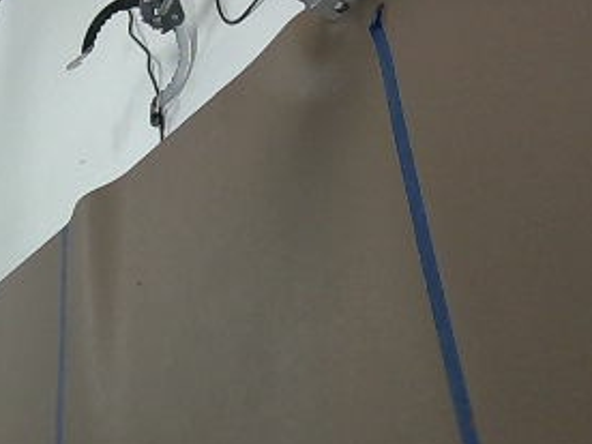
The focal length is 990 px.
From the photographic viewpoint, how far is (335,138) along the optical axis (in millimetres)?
633

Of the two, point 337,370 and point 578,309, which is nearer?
point 578,309

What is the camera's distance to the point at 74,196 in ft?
3.77

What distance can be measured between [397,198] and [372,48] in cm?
11.1

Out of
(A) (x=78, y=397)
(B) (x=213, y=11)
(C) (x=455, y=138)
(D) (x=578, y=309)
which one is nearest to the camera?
(D) (x=578, y=309)

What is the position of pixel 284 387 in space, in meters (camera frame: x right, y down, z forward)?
(-0.008, 0.098, 0.605)

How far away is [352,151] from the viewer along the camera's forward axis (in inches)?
24.30

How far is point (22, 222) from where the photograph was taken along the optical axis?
1.24 m

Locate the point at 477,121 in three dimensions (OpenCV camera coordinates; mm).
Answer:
(97, -55, 544)

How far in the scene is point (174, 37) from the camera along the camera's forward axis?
107.0 centimetres

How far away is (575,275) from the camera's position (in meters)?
0.47

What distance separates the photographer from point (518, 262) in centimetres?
50.0

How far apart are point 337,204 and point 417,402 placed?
140mm

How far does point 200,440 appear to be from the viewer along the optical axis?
653 millimetres

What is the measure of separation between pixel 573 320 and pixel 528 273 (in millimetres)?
35

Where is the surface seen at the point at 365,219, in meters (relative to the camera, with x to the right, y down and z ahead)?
(0.040, -0.002, 0.590)

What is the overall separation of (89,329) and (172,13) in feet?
1.19

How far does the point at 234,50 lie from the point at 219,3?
0.08 metres

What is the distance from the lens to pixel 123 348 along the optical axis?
76.1 cm

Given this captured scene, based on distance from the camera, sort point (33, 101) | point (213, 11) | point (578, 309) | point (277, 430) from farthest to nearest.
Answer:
point (33, 101) > point (213, 11) > point (277, 430) > point (578, 309)

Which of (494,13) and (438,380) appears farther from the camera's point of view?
(494,13)

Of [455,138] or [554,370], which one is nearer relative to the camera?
[554,370]

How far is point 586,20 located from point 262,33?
0.47 meters
